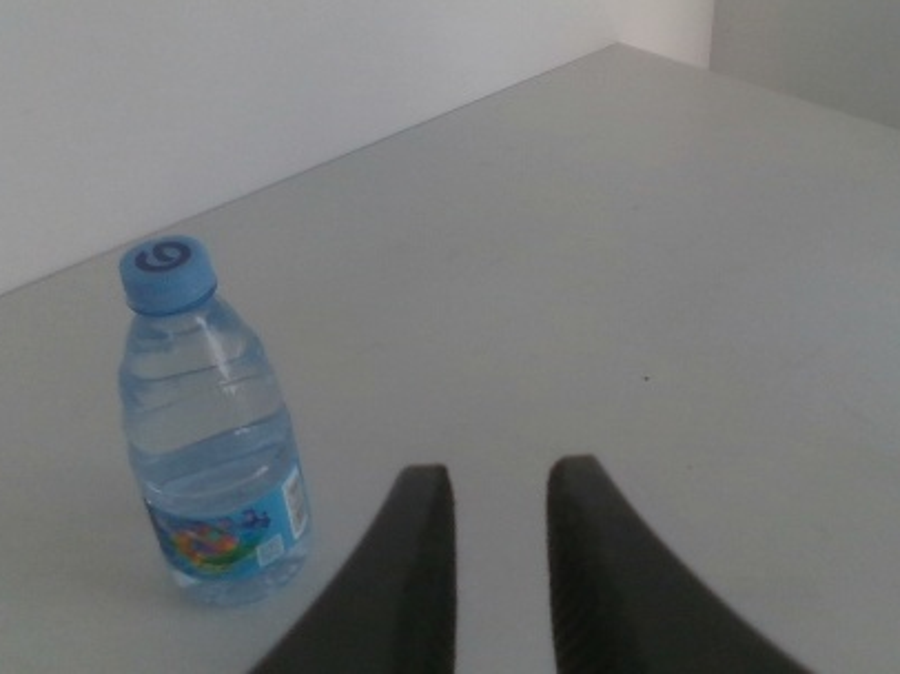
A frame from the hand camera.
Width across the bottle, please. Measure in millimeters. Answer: around 62 mm
